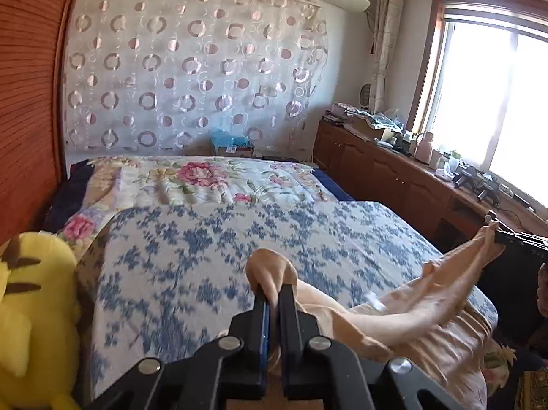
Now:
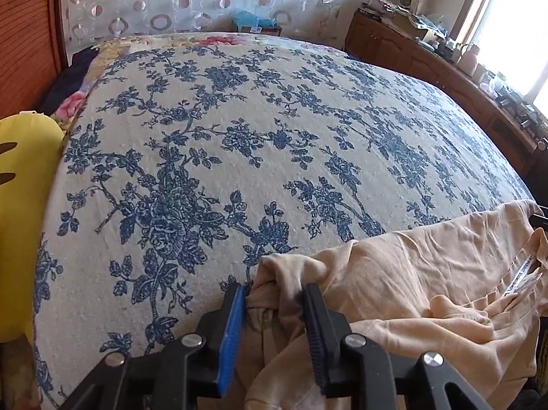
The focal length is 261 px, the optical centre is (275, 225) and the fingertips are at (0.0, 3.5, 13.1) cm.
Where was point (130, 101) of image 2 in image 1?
[135, 259]
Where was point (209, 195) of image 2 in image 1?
[190, 330]
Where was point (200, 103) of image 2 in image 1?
[181, 265]
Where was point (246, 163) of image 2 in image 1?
[209, 311]
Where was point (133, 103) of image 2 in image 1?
[137, 262]
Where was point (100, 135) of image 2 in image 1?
[120, 285]
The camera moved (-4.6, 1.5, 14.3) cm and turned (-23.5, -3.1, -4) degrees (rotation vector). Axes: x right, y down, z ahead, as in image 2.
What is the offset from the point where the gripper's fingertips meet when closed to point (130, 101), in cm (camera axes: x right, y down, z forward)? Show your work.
In image 1: (135, 259)
Lens distortion: too large to triangulate
Estimated depth ≈ 20.7 cm
Right of the camera ≈ -14.3 cm
Down from the camera ≈ -12.4 cm
Offset = (right, down, depth) - fingertips = (-14.3, -12.4, 20.7) - (0.0, 3.5, 13.1) = (-14.3, -15.9, 7.6) cm
Between the fingers? no
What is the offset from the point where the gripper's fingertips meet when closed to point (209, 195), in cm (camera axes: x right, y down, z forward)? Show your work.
In image 1: (190, 330)
Lens distortion: too large to triangulate
Estimated depth ≈ 16.3 cm
Right of the camera = (x - centre x) × depth / focal length = (209 - 275) × 16.3 / 261 = -4.1 cm
Down from the camera = (y - centre y) × depth / focal length = (195 - 225) × 16.3 / 261 = -1.9 cm
Offset = (right, down, depth) - fingertips = (-4.1, -1.9, 16.3) - (0.0, 3.5, 13.1) = (-4.1, -5.4, 3.2) cm
Between the fingers? no
